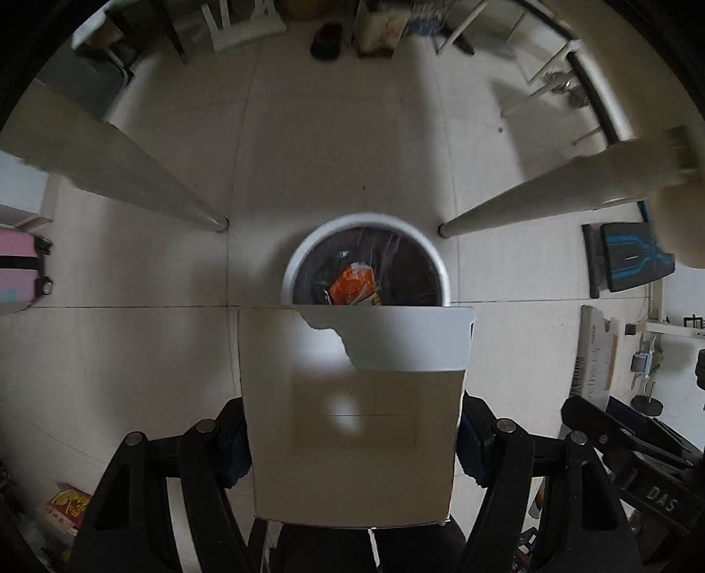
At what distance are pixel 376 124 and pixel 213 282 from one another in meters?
0.586

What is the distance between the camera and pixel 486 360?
28.09 inches

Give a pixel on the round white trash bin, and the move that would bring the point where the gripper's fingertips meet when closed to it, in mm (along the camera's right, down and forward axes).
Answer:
[366,264], offset (19, -97, 364)

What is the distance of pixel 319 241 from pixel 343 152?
0.365m

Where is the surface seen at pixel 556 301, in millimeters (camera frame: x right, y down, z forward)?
(696, 8, 754)

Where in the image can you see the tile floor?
(132, 353)

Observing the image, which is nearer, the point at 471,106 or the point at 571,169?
the point at 571,169

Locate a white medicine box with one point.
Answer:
(353,419)

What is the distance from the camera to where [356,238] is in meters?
0.454

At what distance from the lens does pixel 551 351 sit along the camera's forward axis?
76.1cm

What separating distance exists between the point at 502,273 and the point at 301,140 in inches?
26.44

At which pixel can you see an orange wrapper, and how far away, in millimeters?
[353, 286], 494 millimeters

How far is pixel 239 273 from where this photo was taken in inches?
23.90

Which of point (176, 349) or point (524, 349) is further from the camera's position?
point (524, 349)

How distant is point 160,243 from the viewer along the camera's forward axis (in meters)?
0.570

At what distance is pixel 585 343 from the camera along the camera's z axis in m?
0.754

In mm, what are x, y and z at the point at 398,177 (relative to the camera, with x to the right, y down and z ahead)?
(109, -308, 637)

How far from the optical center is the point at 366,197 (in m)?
0.633

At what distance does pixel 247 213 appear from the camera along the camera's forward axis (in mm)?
603

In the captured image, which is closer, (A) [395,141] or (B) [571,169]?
(B) [571,169]

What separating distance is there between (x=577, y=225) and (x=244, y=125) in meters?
1.200
